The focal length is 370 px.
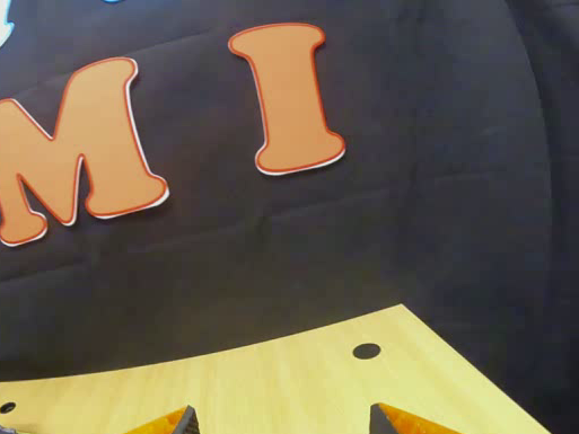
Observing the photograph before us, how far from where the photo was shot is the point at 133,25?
502mm

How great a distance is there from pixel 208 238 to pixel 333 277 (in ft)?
0.84

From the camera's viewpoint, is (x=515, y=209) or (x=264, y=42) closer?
(x=264, y=42)

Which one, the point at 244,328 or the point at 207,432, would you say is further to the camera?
the point at 244,328

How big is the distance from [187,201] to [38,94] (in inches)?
14.15

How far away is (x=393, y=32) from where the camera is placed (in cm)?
59.4

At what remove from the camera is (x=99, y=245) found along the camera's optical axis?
586 mm

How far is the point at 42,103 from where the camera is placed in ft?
1.63

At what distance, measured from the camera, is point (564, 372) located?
1.888ft

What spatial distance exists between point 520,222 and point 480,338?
34.1 cm

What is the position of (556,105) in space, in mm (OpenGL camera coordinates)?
(490, 249, -506)

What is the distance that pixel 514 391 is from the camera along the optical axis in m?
0.70

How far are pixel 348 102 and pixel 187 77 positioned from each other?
277 millimetres

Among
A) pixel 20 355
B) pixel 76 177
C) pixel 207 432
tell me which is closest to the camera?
pixel 207 432

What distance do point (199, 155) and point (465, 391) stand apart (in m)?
0.59

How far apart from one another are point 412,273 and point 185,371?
52.3 cm

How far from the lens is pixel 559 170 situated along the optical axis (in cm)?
54.6

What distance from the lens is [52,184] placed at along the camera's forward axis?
0.53 metres

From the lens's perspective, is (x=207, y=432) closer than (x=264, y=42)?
Yes

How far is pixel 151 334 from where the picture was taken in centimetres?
65.7

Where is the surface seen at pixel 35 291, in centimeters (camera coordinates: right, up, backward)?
(-50.3, -15.4, -58.0)

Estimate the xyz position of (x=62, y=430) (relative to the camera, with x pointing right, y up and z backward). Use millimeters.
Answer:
(-428, -443, -471)

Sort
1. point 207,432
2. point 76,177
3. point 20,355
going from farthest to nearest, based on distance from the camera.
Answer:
point 20,355 → point 76,177 → point 207,432
